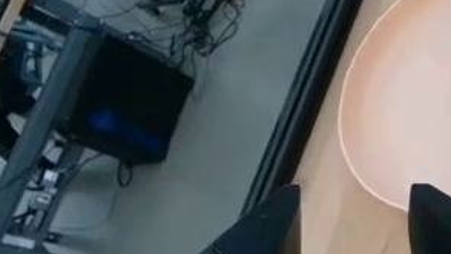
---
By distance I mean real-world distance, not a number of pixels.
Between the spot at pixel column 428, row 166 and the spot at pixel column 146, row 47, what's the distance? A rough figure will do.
2.3m
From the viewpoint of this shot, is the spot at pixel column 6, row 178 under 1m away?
no
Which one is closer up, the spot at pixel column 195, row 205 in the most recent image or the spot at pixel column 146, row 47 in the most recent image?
the spot at pixel column 195, row 205 in the most recent image
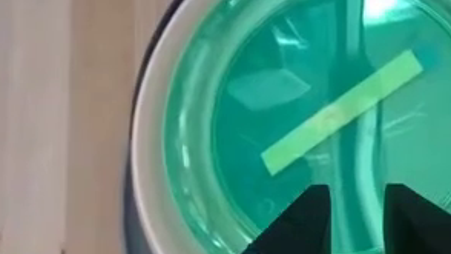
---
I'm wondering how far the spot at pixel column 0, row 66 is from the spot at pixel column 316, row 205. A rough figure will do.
0.3m
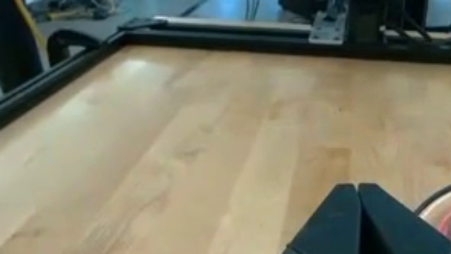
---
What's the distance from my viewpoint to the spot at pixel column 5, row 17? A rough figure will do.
1.5m
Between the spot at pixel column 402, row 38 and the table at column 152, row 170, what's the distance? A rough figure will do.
0.4m
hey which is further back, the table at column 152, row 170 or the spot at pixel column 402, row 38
the spot at pixel column 402, row 38
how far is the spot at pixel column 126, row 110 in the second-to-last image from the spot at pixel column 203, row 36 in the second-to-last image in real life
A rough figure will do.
0.1m
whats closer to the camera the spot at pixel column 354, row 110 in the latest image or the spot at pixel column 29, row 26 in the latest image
the spot at pixel column 354, row 110 in the latest image
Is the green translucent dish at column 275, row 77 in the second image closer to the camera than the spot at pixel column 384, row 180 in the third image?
yes
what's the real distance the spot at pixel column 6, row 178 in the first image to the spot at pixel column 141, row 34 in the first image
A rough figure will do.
1.2m
